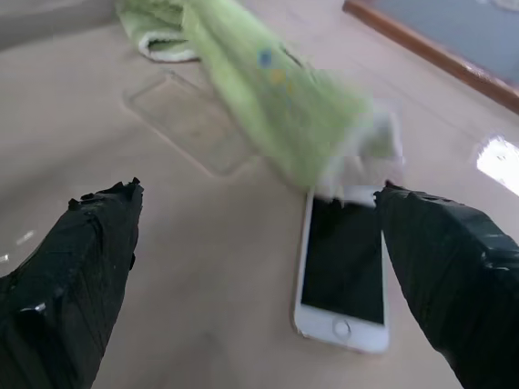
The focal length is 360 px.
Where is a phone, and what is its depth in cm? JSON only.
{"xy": [342, 272], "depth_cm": 22.1}
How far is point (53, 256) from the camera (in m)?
0.063
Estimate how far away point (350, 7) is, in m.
0.436
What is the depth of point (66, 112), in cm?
29.3
